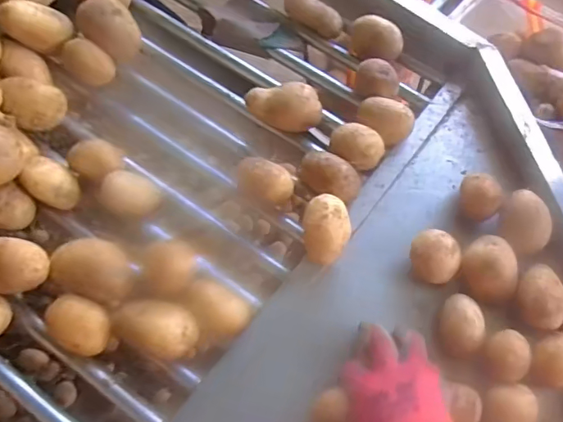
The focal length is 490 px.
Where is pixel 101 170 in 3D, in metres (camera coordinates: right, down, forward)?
(-0.180, -0.041, 0.557)

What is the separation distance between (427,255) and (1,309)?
40.2 centimetres

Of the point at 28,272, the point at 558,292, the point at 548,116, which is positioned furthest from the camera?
the point at 548,116

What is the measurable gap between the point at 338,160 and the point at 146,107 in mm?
260

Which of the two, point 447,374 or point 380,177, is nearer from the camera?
point 447,374

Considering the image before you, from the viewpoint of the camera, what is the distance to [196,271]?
1.633 ft

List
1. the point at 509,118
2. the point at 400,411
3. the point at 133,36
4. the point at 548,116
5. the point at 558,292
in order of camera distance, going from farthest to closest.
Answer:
the point at 548,116, the point at 133,36, the point at 509,118, the point at 558,292, the point at 400,411

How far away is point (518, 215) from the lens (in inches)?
19.67

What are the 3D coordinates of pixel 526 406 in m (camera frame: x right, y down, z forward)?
(0.229, 0.184, 0.422)

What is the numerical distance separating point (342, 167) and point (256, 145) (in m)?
0.42

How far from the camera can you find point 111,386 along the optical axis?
49.7 centimetres

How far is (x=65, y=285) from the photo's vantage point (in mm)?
505

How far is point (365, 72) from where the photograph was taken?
584mm

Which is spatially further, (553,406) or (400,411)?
(553,406)

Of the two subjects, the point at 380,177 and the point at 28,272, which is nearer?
the point at 28,272

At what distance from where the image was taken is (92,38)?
612 mm

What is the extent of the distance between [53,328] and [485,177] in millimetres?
448

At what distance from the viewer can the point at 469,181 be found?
51.3 centimetres

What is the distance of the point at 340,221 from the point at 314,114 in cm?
14.6

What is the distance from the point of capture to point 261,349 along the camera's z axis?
1.624 ft

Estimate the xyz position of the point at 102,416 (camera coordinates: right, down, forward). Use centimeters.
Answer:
(-25.9, 31.0, 79.0)

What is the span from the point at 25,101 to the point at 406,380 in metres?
0.47

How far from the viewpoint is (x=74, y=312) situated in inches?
19.08
